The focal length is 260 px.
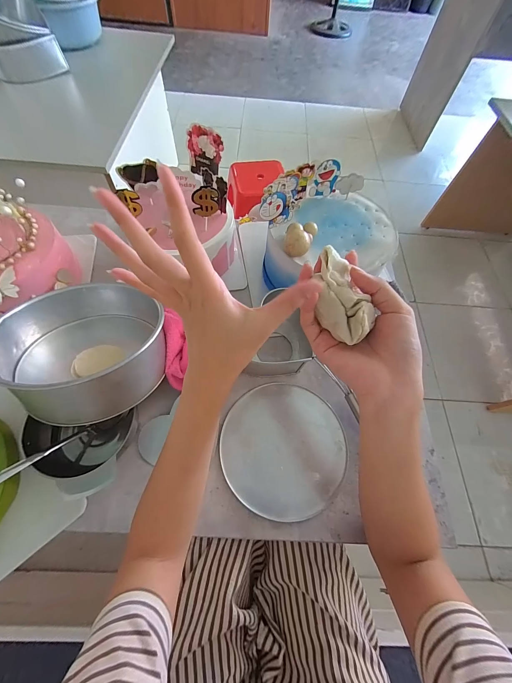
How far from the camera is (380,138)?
61.96 inches

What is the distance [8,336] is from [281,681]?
1.717 ft

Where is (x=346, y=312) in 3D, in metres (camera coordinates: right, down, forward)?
(0.074, -0.024, 0.216)

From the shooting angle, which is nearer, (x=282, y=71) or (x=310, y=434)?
(x=310, y=434)

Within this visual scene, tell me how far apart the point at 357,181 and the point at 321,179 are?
0.057 meters

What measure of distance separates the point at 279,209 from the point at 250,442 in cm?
33.3

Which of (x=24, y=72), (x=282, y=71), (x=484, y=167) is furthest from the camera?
(x=282, y=71)

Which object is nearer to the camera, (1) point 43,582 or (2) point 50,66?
(1) point 43,582

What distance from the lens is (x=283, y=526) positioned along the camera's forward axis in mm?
325

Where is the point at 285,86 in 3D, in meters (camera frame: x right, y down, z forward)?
(0.213, -1.822, 1.896)

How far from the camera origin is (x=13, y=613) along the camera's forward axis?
48.9cm

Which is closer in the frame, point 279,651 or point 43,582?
point 279,651

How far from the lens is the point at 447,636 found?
20.4 centimetres

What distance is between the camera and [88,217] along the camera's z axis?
51.7cm

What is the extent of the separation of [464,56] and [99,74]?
1.642 meters

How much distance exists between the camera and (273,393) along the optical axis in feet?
1.300

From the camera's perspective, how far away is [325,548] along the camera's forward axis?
34.0 centimetres

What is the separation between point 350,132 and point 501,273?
3.850 feet

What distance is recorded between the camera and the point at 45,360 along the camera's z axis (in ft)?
1.143

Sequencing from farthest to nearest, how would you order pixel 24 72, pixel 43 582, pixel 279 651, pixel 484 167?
pixel 484 167 → pixel 24 72 → pixel 43 582 → pixel 279 651

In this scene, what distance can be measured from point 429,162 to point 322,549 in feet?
6.445

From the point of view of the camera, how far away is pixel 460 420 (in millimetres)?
877

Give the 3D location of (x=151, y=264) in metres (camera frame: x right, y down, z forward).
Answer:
(-0.075, -0.056, 0.190)
